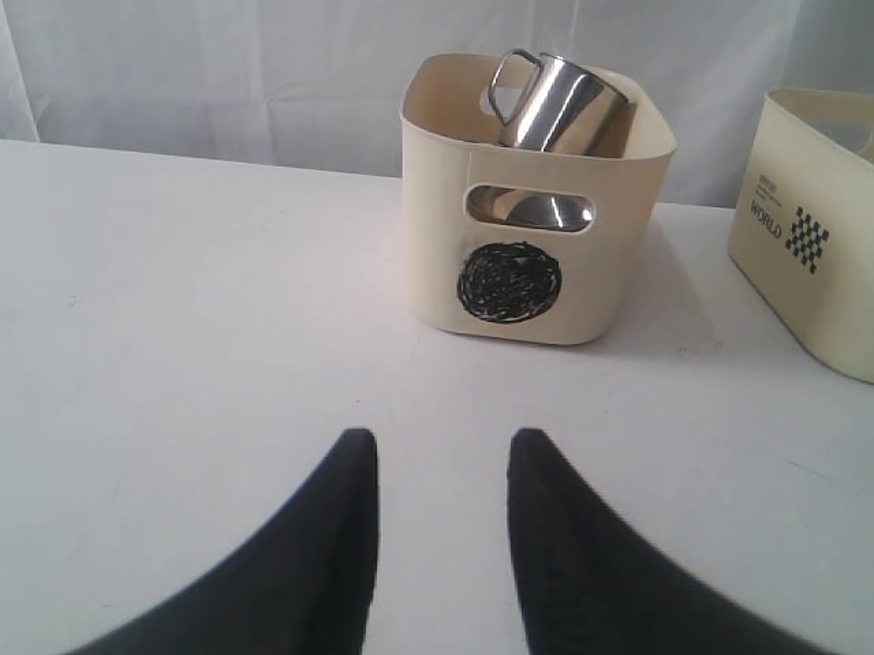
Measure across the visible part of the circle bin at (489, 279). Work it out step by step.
Actual span: about 15.5 cm
Edge pixels: (403, 186), (649, 215)
Span in pixels = sqrt((649 - 403)^2 + (215 - 186)^2) = 248 px
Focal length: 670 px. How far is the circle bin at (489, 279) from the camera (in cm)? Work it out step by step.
Distance from the camera = focal length * actual span / span in pixels = 670 * 15.5 / 248 = 41.9 cm
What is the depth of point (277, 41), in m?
0.707
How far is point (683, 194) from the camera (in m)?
0.767
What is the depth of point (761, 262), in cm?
55.6
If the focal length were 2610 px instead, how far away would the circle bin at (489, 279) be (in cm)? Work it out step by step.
Distance from the camera = focal length * actual span / span in pixels = 2610 * 15.5 / 248 = 163.1 cm
